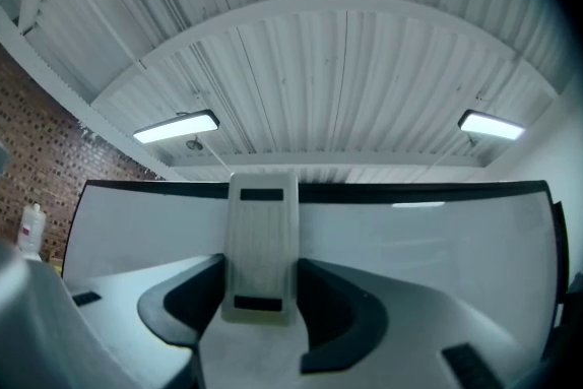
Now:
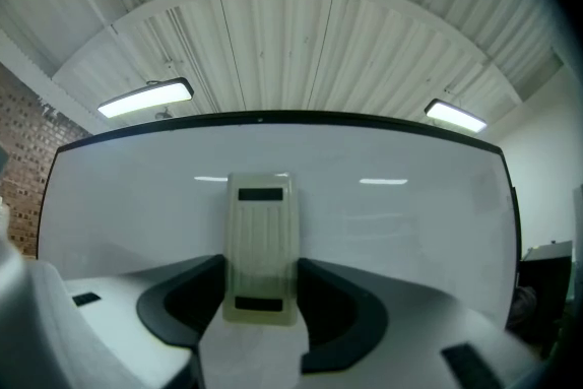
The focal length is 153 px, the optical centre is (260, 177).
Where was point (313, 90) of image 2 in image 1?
[339, 113]
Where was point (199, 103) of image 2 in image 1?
[228, 131]
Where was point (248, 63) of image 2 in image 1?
[271, 91]
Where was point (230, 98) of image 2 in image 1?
[256, 125]
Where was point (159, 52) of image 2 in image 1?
[187, 84]
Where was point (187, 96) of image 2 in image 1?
[213, 127]
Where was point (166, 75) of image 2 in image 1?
[194, 106]
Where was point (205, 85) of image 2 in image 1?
[232, 114]
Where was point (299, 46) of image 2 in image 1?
[319, 69]
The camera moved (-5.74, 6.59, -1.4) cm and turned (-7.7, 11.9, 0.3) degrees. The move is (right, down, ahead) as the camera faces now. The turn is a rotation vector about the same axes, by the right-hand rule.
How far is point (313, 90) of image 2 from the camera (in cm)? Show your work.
In image 1: (339, 113)
Lens distortion: too large to triangulate
Estimated depth ≈ 148.0 cm
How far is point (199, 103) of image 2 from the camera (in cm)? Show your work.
In image 1: (228, 131)
Lens distortion: too large to triangulate
Estimated depth ≈ 173.3 cm
